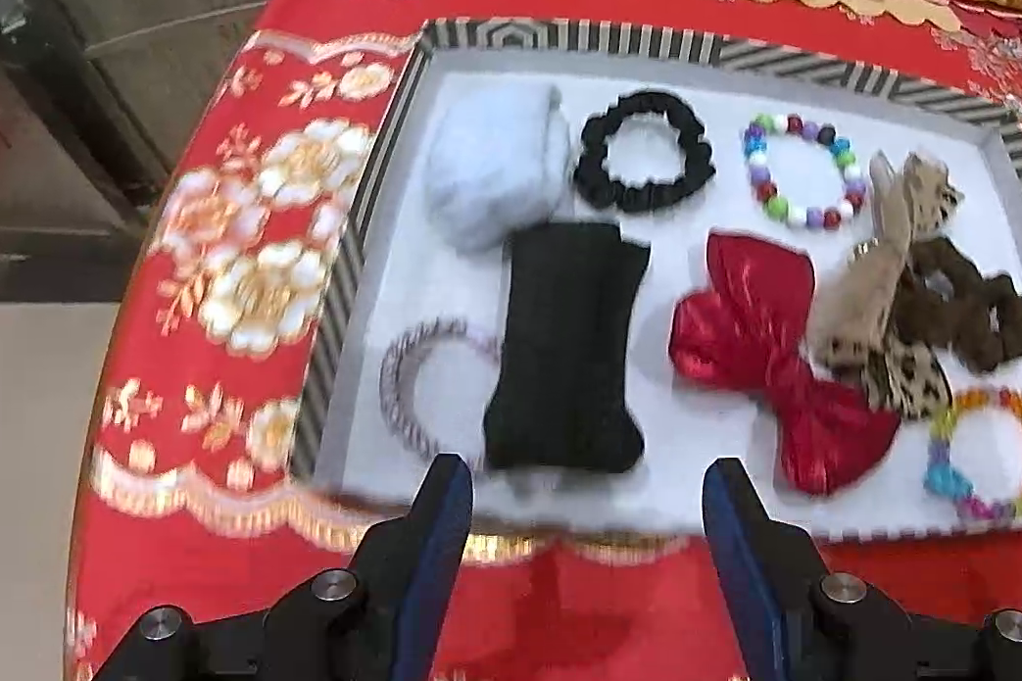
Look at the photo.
- Cropping in from just one edge, from which edge, top or bottom, would the white puff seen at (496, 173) survive longer than the thin hairband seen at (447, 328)?
- bottom
- If this photo were rotated a quarter turn anticlockwise, which part would the red bow end up in, bottom or top?
- top
- With 12 o'clock as straight ahead, which is closer to the direction of the red bow for a viewer in front of the camera looking back at it: 3 o'clock or 9 o'clock?
- 9 o'clock
